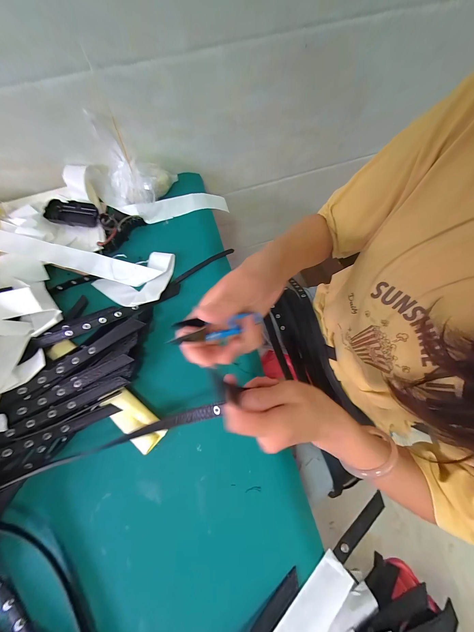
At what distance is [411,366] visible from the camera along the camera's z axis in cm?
22.5

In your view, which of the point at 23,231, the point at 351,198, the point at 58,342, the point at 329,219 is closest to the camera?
the point at 351,198

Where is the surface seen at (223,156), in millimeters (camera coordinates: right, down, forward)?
(-37, -442, 595)

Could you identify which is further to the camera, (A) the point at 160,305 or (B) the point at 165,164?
(B) the point at 165,164

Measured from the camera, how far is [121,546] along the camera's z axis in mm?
315

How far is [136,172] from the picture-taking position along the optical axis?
0.471 m

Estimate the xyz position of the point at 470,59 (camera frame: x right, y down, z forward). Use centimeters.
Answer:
(62.4, -68.7, 57.4)

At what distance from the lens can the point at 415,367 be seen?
22.0 cm

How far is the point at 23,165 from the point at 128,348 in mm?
465

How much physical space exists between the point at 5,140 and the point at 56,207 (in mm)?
122

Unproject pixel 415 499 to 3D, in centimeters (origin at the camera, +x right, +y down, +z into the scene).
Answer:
(19.9, 20.5, 24.0)

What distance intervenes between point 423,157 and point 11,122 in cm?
66.0

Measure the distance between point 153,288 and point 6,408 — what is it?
29.5 centimetres

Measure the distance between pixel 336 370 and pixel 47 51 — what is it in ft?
2.579

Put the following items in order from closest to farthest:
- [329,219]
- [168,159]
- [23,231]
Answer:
[329,219], [23,231], [168,159]

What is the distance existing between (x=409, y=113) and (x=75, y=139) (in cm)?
89.4

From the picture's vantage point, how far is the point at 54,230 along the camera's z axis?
475 millimetres

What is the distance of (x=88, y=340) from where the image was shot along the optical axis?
15.60 inches

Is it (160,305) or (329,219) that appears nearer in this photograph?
(329,219)

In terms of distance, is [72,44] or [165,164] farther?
[165,164]

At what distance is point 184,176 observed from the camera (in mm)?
554

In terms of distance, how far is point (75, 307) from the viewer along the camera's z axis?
1.435 feet

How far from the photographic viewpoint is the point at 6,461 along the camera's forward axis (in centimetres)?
34.3
